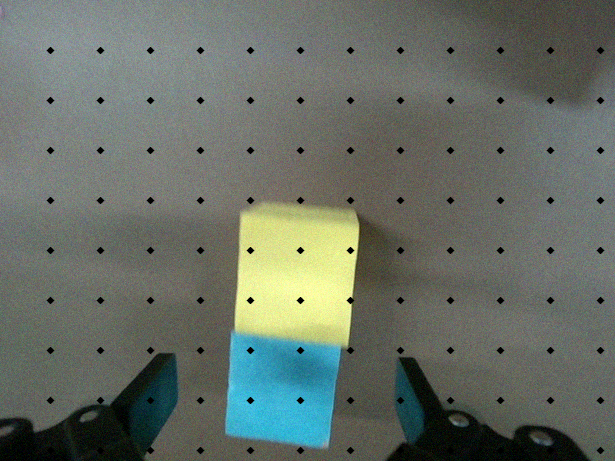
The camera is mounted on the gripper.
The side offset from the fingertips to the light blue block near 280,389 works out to 0.004 meters to the left.
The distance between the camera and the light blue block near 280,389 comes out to 0.185 meters.
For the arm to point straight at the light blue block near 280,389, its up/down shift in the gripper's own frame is 0.017 meters down.
